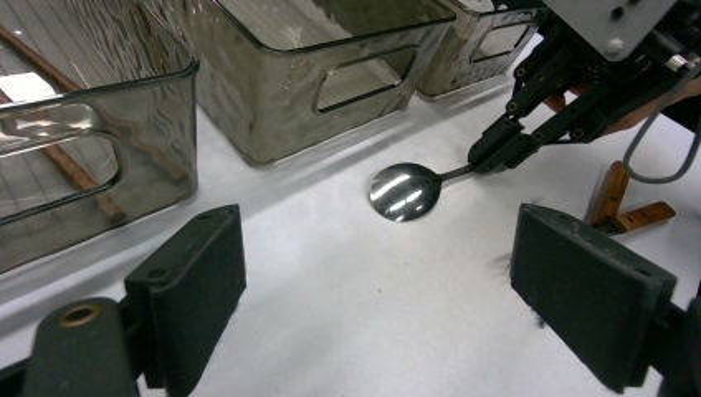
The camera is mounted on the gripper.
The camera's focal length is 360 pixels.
What's the distance to the spoon from the camera position? Measure in centimeters. Round it. Just the number. It may not be in the frame, in which case answer not visible. 23
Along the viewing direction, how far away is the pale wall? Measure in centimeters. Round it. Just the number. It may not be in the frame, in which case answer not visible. not visible
